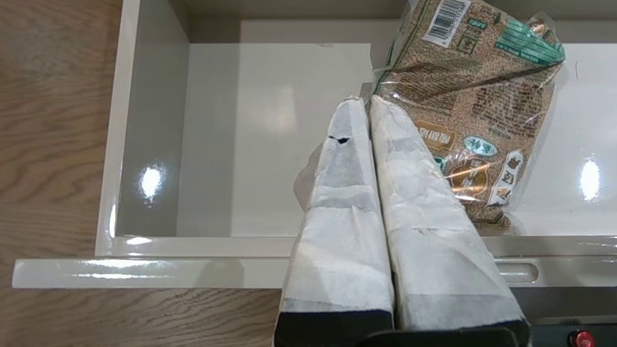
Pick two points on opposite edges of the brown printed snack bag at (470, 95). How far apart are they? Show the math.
True size ≈ 17.9 cm
Edge pixels: (385, 67), (543, 120)
Apparent size = √((543 − 385)² + (120 − 67)²) = 167 px
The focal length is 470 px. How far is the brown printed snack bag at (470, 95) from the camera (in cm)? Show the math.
Distance = focal length × true size ÷ apparent size = 470 × 17.9 ÷ 167 = 50.4 cm
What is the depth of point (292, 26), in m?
0.582
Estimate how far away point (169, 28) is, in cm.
49.7
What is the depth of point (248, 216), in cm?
52.0
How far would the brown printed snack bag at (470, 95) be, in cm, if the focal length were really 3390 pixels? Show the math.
Distance = focal length × true size ÷ apparent size = 3390 × 17.9 ÷ 167 = 363.4 cm
